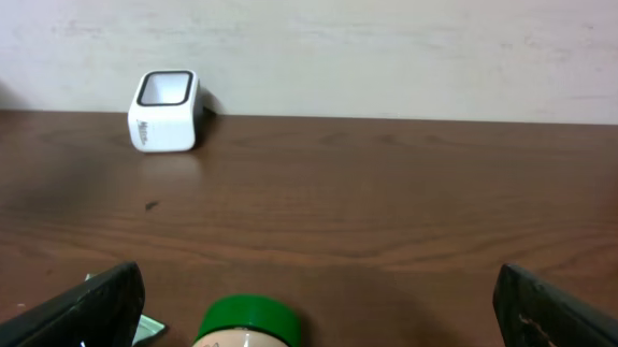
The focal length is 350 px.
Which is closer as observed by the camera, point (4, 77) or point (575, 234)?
point (575, 234)

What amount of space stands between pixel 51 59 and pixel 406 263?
2.172 feet

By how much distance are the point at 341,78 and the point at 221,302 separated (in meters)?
0.45

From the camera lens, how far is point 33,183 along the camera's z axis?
0.44 metres

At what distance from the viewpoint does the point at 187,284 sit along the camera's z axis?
0.31 metres

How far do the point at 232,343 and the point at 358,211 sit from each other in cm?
23.1

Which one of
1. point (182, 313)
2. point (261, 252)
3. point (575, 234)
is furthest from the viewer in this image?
point (575, 234)

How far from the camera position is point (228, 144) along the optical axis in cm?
53.3

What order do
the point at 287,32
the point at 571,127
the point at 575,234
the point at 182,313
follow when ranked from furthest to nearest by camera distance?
the point at 571,127 → the point at 287,32 → the point at 575,234 → the point at 182,313

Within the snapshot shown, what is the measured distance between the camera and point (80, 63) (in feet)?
1.97

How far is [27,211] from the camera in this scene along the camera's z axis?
392 millimetres

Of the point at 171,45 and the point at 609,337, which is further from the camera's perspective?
the point at 171,45

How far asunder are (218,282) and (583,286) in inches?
12.69

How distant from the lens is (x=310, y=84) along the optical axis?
595mm

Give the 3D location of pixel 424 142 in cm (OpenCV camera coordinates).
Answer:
(18.0, -4.9, 54.0)

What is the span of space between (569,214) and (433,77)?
29.3 cm

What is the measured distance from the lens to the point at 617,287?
30.3cm

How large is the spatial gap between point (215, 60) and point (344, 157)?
0.28 metres

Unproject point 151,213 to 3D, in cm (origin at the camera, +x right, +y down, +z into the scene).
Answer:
(-17.5, 4.4, 39.0)

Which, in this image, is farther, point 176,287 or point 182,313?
point 176,287

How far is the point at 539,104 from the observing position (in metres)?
0.59

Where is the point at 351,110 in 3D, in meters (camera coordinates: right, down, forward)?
(0.077, -0.112, 0.616)

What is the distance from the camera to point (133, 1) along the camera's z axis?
21.29 inches
